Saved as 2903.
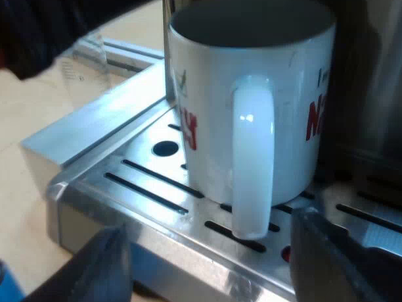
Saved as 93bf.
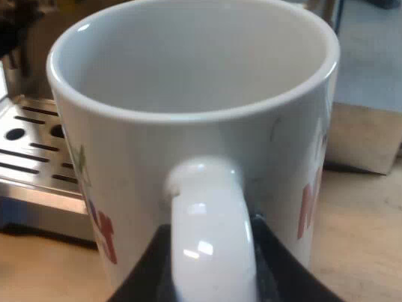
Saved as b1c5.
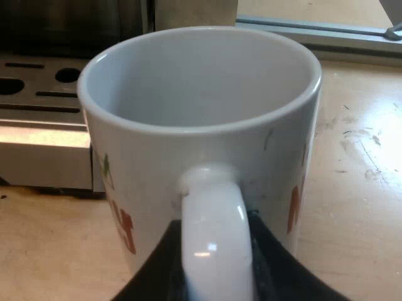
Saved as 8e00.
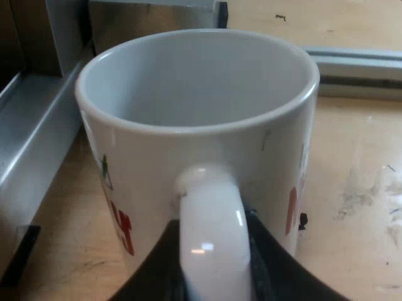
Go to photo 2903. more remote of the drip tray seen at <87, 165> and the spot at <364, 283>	the drip tray seen at <87, 165>
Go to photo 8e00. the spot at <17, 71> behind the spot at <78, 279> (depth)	33 mm
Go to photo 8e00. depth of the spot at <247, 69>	164 mm
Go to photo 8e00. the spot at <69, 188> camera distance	224 mm
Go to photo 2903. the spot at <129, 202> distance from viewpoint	230 mm
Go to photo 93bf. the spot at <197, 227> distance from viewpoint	89 mm
